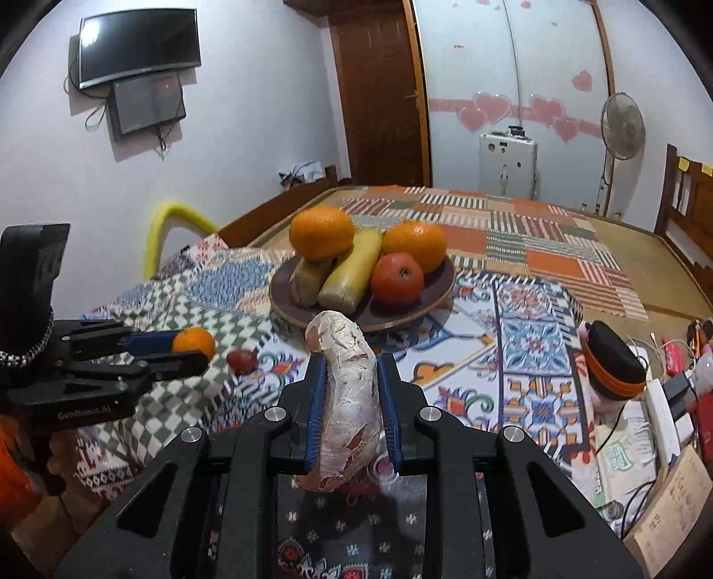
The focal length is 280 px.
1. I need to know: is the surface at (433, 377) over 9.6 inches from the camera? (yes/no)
No
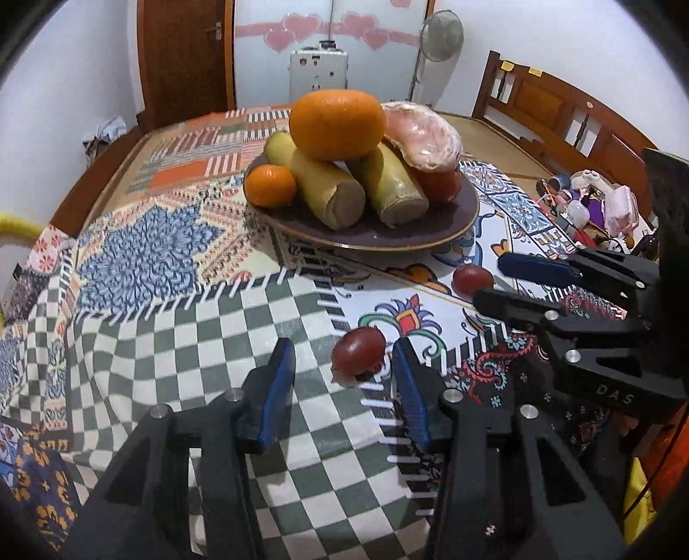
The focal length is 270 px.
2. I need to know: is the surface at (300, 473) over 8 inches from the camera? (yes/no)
No
